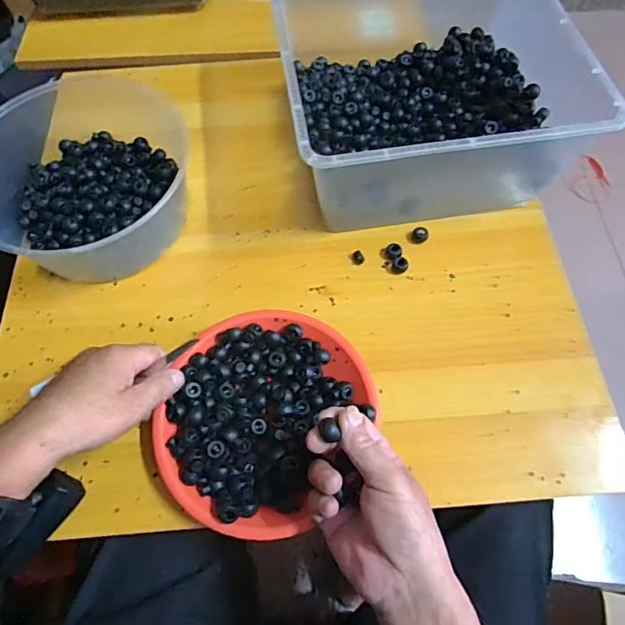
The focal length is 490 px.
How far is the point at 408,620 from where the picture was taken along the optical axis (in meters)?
0.318

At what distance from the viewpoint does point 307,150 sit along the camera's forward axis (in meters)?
0.415

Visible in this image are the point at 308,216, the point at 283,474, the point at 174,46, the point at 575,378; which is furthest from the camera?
the point at 174,46

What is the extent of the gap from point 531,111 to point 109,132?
48.1 cm

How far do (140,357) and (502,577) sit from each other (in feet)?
1.188

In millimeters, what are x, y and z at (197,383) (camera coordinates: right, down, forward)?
(-104, 63, 442)

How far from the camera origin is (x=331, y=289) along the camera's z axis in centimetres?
51.7

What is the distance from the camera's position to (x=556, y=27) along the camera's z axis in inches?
19.04

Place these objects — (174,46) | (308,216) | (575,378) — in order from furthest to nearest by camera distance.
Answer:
1. (174,46)
2. (308,216)
3. (575,378)

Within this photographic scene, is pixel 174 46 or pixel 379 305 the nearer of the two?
pixel 379 305

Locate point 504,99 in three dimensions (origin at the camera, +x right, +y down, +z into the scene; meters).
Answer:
(0.217, -0.241, 0.537)

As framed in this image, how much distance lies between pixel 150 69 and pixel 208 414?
0.499 meters

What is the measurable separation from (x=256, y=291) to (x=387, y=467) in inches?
9.69

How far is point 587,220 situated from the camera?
1.088m

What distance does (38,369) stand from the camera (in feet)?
1.600

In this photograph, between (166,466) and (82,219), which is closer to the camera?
(166,466)

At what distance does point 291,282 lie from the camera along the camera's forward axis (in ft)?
1.709

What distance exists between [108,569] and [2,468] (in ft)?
0.577

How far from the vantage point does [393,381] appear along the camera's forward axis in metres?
0.482

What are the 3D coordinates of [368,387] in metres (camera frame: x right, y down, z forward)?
(0.052, 0.068, 0.451)

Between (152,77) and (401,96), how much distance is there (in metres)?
0.337

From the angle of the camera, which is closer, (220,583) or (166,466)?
(166,466)

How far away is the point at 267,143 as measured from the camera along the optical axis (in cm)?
59.8
